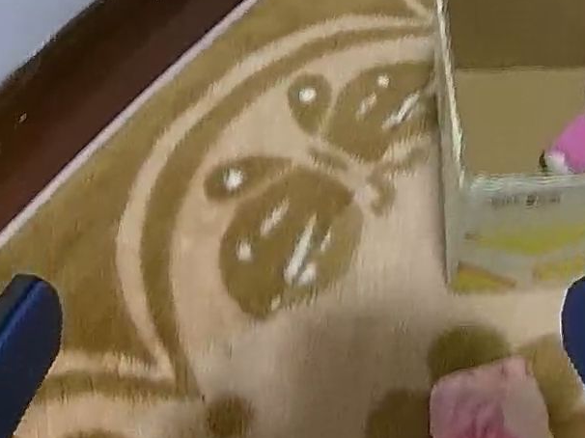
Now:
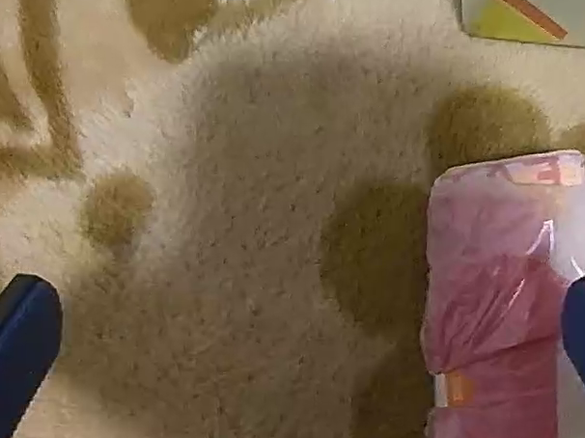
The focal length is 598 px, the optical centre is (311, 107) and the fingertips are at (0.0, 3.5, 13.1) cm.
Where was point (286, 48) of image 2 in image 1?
[334, 313]
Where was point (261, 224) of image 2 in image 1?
[322, 422]
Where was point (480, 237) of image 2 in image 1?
[461, 414]
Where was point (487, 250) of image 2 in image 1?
[465, 421]
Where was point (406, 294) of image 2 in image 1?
out of view
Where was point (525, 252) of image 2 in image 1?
[489, 420]
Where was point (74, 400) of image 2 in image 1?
out of view
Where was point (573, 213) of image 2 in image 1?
[518, 396]
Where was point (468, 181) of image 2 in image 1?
[452, 383]
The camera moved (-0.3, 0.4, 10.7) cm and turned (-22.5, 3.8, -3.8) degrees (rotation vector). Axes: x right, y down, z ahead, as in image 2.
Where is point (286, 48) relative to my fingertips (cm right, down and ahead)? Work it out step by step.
Same point in image 1: (334, 313)
Lens distortion: too large to triangulate
Depth ≈ 18.6 cm
Right of the camera = (x - centre x) · depth / focal length = (286 - 311) · 18.6 / 598 = -0.8 cm
Down from the camera = (y - centre y) · depth / focal length = (48 - 107) · 18.6 / 598 = -1.8 cm
From the fingertips = (right, down, depth) - fingertips = (-0.8, -1.8, 18.6) - (0.0, 3.5, 13.1) = (-0.8, -5.3, 5.5) cm
Between the fingers? no
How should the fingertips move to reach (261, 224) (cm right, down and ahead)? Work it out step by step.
Same point in image 1: (322, 422)
Lens distortion: too large to triangulate
Depth ≈ 16.7 cm
Right of the camera = (x - centre x) · depth / focal length = (261 - 311) · 16.7 / 598 = -1.4 cm
Down from the camera = (y - centre y) · depth / focal length = (224 - 107) · 16.7 / 598 = 3.3 cm
From the fingertips = (right, down, depth) - fingertips = (-1.4, 3.3, 16.7) - (0.0, 3.5, 13.1) = (-1.4, -0.2, 3.6) cm
Between the fingers? no
